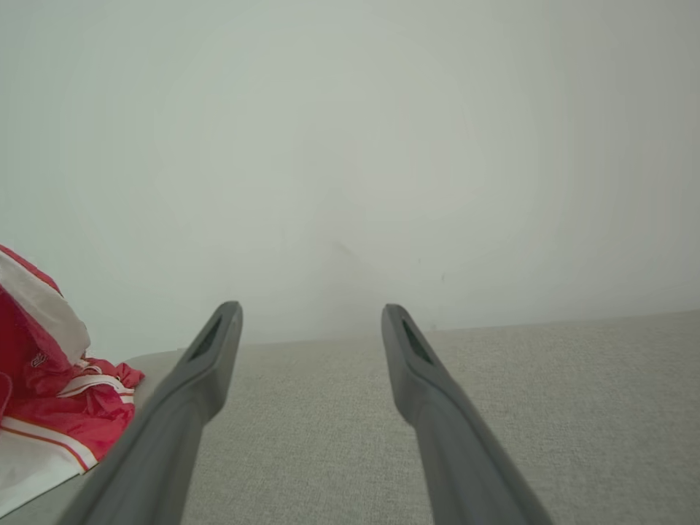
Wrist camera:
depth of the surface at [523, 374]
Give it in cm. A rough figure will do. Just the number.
32
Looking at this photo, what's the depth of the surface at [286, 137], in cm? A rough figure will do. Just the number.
61
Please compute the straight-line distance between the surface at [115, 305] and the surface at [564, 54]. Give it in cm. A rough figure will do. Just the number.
99
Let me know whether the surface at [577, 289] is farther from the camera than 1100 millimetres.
No
